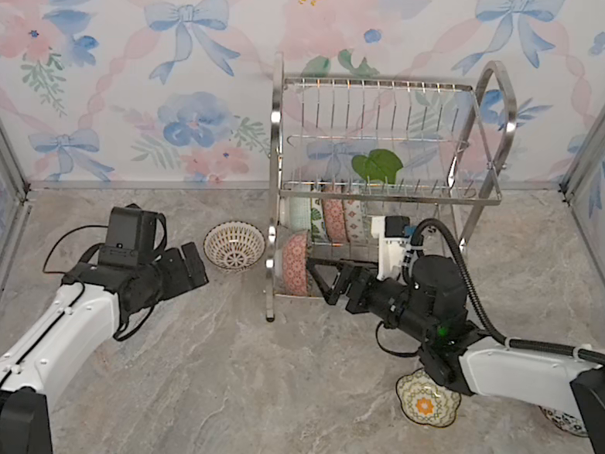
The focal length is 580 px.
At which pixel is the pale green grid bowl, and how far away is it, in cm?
(300, 206), 101.7 cm
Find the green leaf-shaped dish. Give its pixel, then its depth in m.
(381, 165), 0.874 m
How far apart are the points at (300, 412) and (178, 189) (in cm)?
55.1
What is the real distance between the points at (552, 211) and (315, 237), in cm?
53.7
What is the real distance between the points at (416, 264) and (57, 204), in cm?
79.8
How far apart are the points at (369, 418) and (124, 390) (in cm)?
39.6
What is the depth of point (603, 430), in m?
0.494
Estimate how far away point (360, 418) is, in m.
0.914
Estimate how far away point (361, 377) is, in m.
0.959
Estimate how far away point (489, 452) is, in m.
0.880
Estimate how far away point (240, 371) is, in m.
0.964
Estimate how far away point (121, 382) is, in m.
0.947
